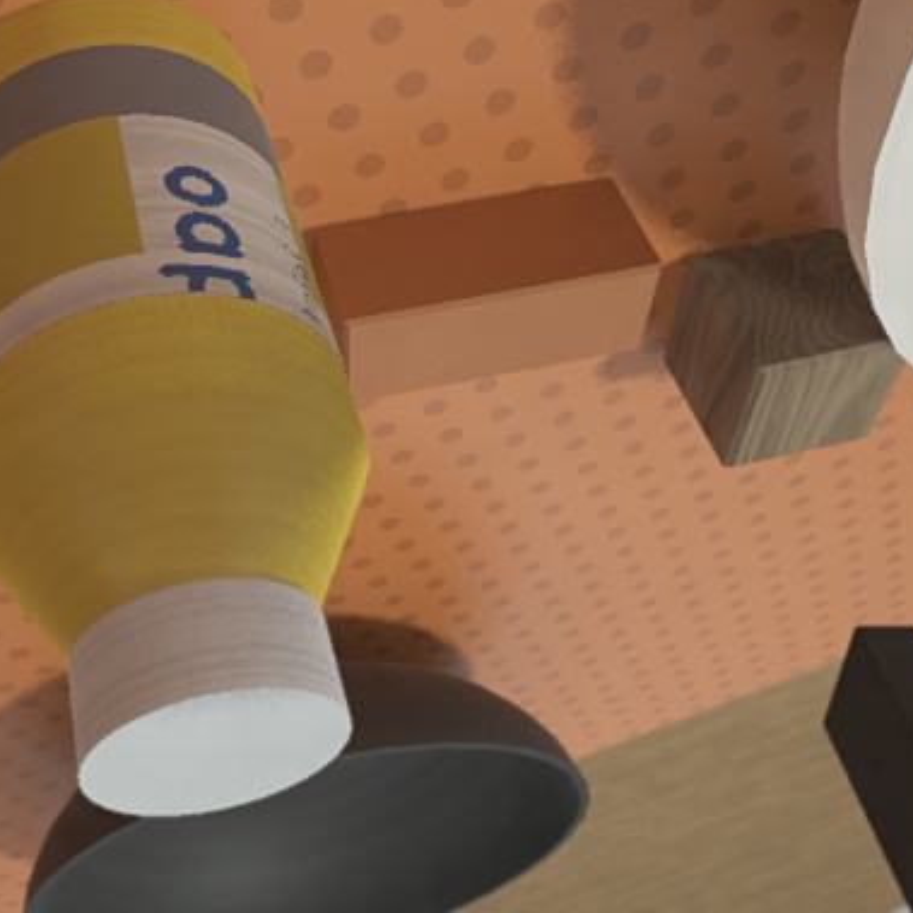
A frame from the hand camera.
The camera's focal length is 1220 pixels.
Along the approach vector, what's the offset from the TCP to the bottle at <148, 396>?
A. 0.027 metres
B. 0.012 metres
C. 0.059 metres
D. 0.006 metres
A.
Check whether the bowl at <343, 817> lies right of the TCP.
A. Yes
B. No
A.
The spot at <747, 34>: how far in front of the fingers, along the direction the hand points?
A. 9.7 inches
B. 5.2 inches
B.
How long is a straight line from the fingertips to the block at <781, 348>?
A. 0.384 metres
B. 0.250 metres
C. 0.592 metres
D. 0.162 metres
D.
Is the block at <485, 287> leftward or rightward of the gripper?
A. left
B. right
B.
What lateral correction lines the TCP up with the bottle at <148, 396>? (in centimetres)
left by 1.6 centimetres
